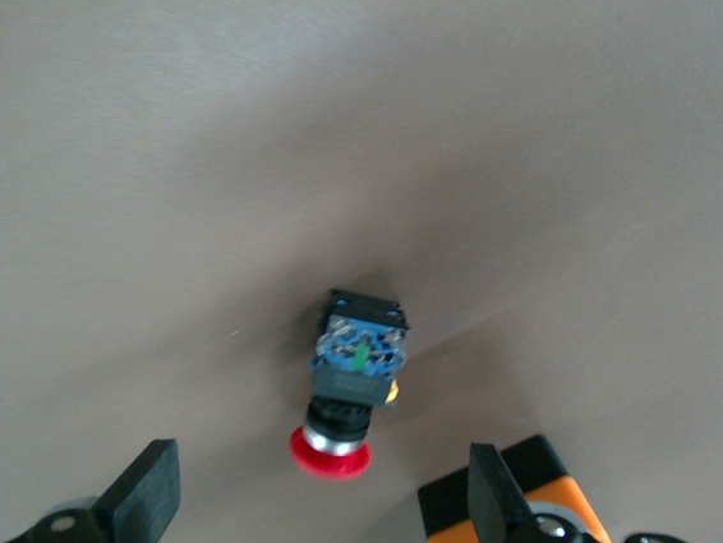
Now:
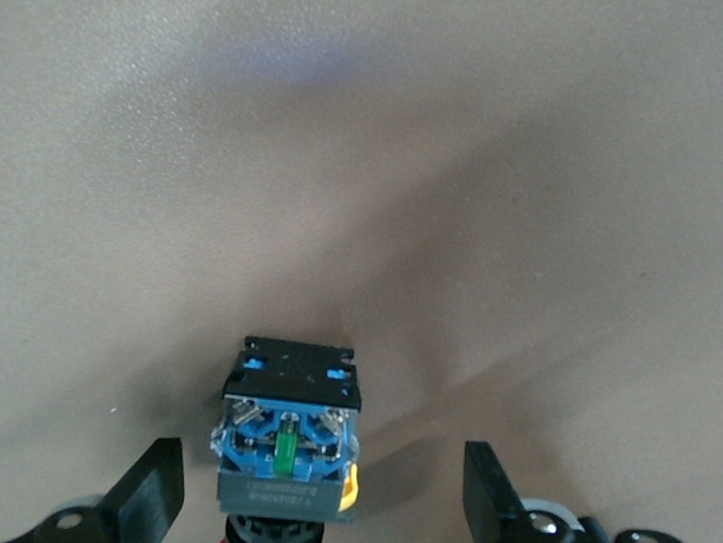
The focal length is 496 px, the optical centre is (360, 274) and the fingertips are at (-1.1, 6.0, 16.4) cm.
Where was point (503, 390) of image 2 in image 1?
[490, 338]
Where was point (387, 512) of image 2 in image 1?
[404, 422]
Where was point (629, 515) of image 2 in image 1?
[568, 436]
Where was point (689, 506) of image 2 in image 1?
[609, 432]
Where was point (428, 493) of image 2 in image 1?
[434, 409]
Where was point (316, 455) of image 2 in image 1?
[378, 360]
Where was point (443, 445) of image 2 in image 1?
[448, 373]
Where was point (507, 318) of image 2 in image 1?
[496, 289]
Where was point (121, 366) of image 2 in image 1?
[245, 301]
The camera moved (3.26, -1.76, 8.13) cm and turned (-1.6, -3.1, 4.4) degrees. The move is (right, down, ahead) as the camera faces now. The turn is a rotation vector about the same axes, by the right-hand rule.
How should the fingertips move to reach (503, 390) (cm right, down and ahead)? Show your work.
Match in image 1: (490, 338)
Lens distortion: small
Corrected for the turn = (490, 338) rotated by (1.6, 3.1, -4.4) degrees = (523, 314)
Shift in y = 314 − 390 = -76 px
Pixels from centre = 314 − 274 = 40 px
Depth = (focal length × move down − pixels from centre × move ahead) / shift = (496 × (-1.76) − 40 × 8.13) / (-76) = (-872.96 − 325.2) / (-76) = -1198.16 / (-76) = 15.8 cm
Right of the camera = (x − centre x) × depth / focal length = (503 − 360) × 15.8 / 496 = 4.6 cm
Down from the camera = (y − centre y) × depth / focal length = (390 − 274) × 15.8 / 496 = 3.7 cm
From the fingertips = (right, down, depth) − fingertips = (4.6, 3.7, 15.8) − (-1.1, 6.0, 16.4) = (5.7, -2.3, -0.6) cm
Between the fingers? no
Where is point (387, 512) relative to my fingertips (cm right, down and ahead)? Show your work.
Match in image 1: (404, 422)
Lens distortion: small
Corrected for the turn = (404, 422) rotated by (1.6, 3.1, -4.4) degrees = (441, 403)
Shift in y = 403 − 512 = -109 px
Pixels from centre = 403 − 274 = 129 px
Depth = (focal length × move down − pixels from centre × move ahead) / shift = (496 × (-1.76) − 129 × 8.13) / (-109) = (-872.96 − 1048.77) / (-109) = -1921.73 / (-109) = 17.6 cm
Right of the camera = (x − centre x) × depth / focal length = (387 − 360) × 17.6 / 496 = 1.0 cm
Down from the camera = (y − centre y) × depth / focal length = (512 − 274) × 17.6 / 496 = 8.4 cm
From the fingertips = (right, down, depth) − fingertips = (1.0, 8.4, 17.6) − (-1.1, 6.0, 16.4) = (2.1, 2.4, 1.2) cm
Between the fingers? no
